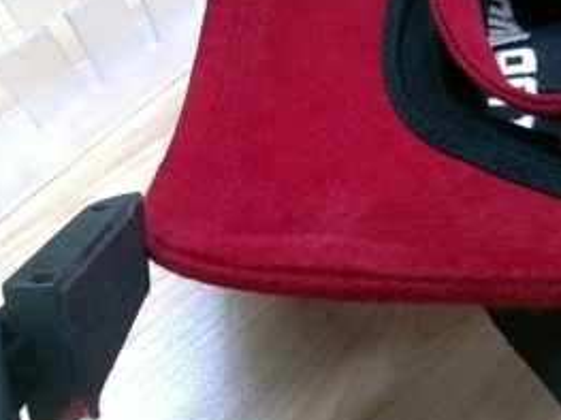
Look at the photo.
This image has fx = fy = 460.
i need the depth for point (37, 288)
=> ~0.064 m
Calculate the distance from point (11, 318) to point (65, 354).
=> ~0.009 m
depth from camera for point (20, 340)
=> ~0.065 m
